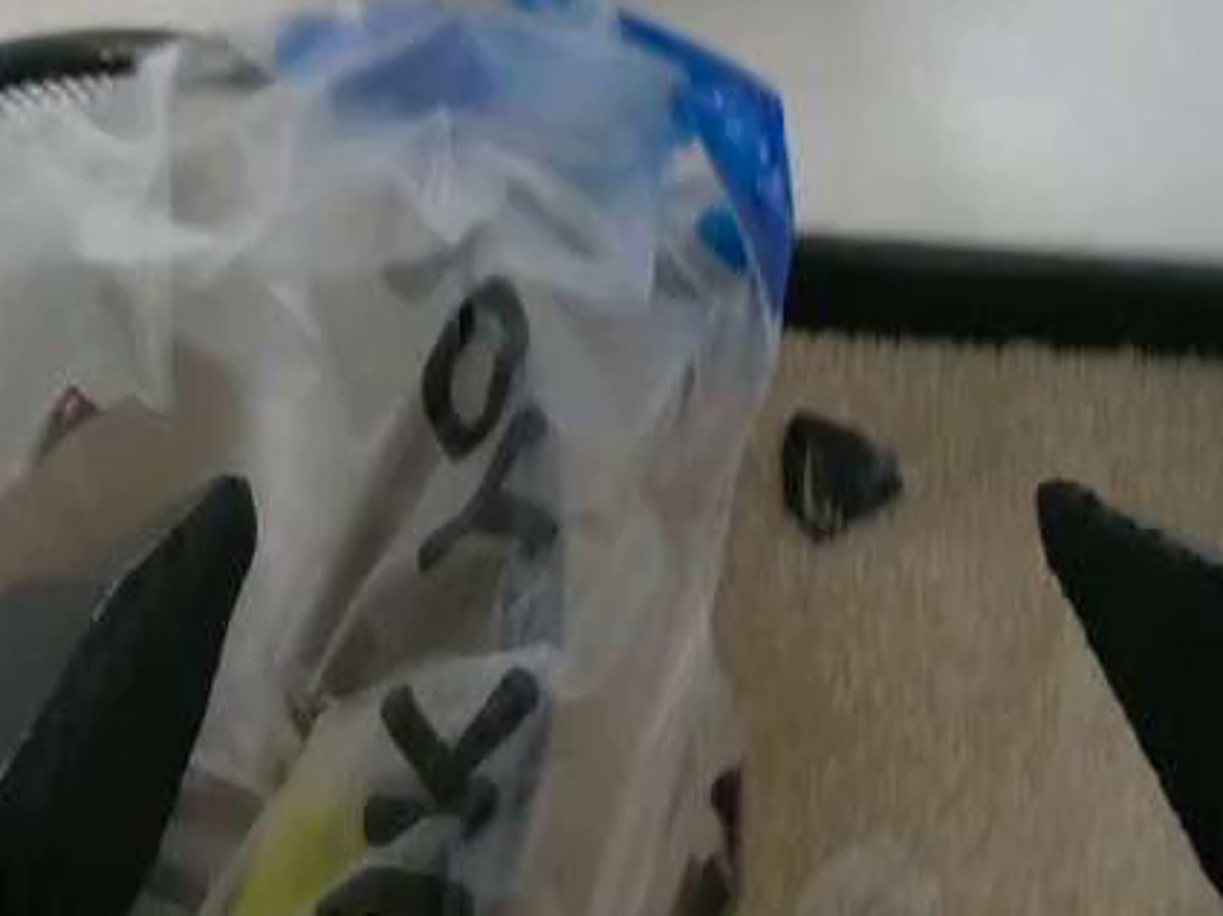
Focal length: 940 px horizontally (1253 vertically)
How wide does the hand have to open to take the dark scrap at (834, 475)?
53 mm
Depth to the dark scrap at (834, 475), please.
467 mm
